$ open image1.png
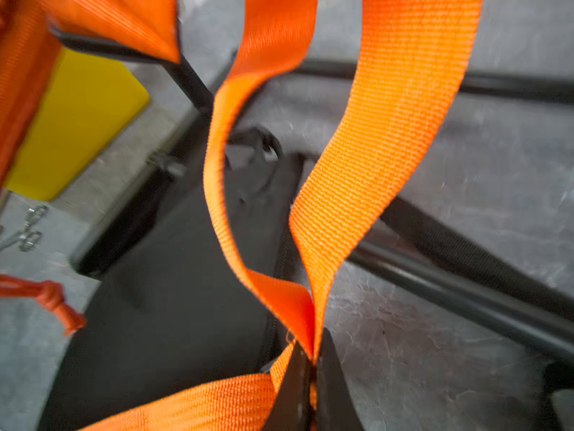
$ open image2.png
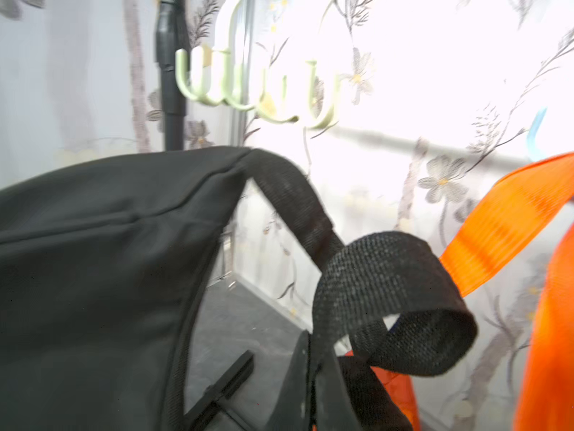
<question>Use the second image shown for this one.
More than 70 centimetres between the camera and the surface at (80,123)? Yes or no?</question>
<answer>No.</answer>
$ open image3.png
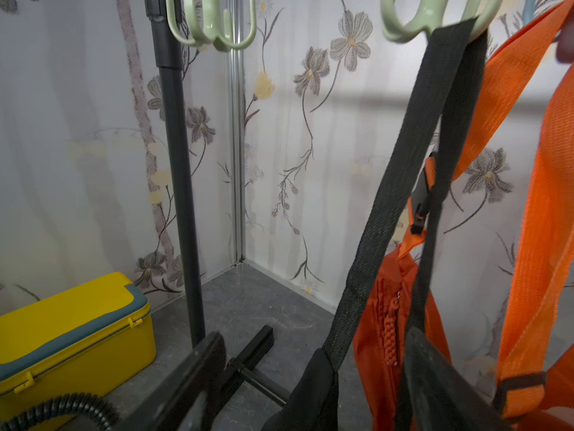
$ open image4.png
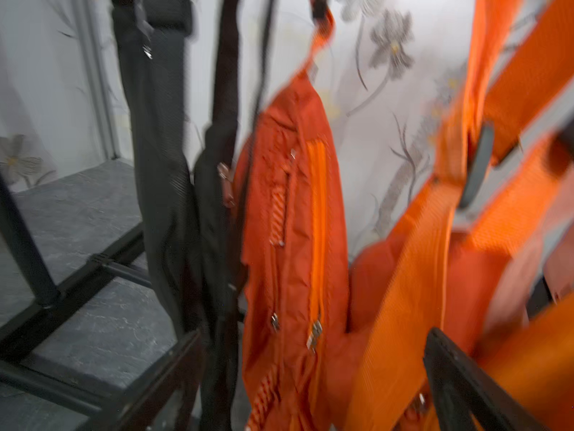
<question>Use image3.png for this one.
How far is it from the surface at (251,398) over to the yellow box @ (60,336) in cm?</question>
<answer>35.1 centimetres.</answer>
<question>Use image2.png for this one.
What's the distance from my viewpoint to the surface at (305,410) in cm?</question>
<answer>6.8 centimetres.</answer>
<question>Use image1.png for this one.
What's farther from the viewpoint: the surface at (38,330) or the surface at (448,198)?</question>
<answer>The surface at (38,330).</answer>
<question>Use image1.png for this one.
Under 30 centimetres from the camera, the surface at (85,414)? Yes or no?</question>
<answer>Yes.</answer>
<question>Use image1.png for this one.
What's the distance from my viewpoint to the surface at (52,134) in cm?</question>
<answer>34.5 centimetres.</answer>
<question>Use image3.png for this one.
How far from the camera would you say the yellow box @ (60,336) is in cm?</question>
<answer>45.2 centimetres.</answer>
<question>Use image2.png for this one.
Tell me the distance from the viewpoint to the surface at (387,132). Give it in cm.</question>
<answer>53.5 centimetres.</answer>
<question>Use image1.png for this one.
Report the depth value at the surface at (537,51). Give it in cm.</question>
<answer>19.2 centimetres.</answer>
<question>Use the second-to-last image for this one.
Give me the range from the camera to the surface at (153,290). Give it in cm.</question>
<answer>77.7 centimetres.</answer>
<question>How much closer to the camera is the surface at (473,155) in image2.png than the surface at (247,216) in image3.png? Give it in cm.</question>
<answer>48.5 centimetres.</answer>
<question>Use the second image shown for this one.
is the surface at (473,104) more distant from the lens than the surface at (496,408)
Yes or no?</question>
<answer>No.</answer>
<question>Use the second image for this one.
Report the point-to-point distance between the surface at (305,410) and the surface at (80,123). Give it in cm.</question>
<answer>66.2 centimetres.</answer>
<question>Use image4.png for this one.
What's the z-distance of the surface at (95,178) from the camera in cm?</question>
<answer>69.5 centimetres.</answer>
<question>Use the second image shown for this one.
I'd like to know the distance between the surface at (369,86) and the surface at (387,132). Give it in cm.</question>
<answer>11.2 centimetres.</answer>
